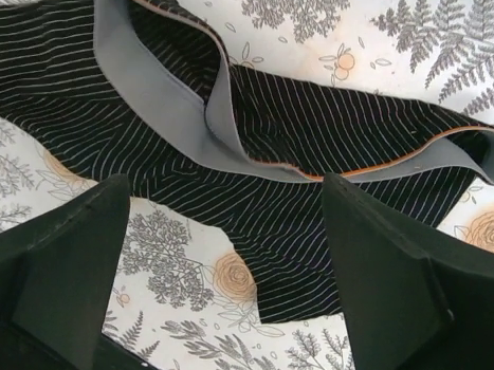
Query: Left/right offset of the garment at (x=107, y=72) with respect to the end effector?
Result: 0.068 meters to the left
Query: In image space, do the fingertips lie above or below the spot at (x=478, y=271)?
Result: above
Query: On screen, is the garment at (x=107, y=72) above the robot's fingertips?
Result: yes
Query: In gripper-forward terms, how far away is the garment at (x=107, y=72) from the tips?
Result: 0.094 meters
